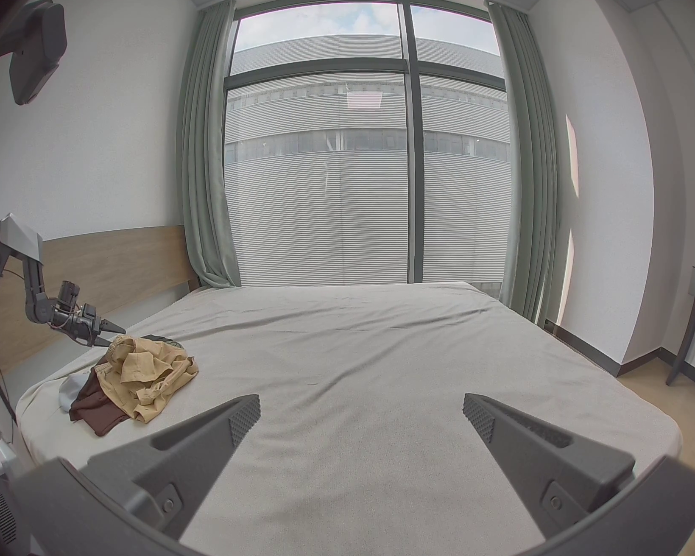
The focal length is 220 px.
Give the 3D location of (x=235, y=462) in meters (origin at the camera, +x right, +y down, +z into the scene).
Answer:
(-0.212, 0.335, 0.302)

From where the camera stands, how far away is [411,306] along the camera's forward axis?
41.07 inches

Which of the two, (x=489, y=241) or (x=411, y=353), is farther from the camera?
(x=489, y=241)

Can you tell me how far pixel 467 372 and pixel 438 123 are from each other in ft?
5.181

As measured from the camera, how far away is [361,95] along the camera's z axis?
4.429 ft

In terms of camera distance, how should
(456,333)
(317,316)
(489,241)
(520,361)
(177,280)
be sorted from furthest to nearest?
(489,241) → (177,280) → (317,316) → (456,333) → (520,361)

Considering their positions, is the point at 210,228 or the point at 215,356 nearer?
the point at 215,356

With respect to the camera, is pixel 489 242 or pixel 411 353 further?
pixel 489 242

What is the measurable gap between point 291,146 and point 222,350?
4.648ft

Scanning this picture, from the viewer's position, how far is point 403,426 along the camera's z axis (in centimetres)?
37.8

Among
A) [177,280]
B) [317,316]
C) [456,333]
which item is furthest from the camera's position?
[177,280]

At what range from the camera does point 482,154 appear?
4.250 feet

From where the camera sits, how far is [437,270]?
4.821 feet

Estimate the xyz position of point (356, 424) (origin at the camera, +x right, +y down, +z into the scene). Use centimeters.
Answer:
(1.6, 30.0, 39.6)

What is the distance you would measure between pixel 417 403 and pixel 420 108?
5.474ft

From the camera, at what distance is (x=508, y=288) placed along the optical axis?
1365mm

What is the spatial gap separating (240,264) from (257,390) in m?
1.330

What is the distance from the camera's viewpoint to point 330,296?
1.259 metres

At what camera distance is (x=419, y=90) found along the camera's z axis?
119.2cm

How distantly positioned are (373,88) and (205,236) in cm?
161.3

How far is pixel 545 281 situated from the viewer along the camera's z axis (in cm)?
129.5

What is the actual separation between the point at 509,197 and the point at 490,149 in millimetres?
385

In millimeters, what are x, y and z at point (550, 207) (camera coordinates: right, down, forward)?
(1457, -529, 1172)
